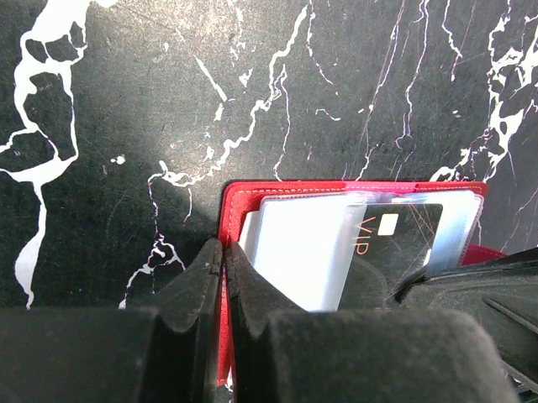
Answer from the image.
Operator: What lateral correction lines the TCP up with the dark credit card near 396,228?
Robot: For the fingers to line up with the dark credit card near 396,228, the hand should shift 8 cm to the right.
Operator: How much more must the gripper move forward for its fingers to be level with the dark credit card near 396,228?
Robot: Projected onto the approach axis, the distance from the fingertips to the dark credit card near 396,228 comes to 2 cm.
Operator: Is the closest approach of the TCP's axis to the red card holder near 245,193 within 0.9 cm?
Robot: no
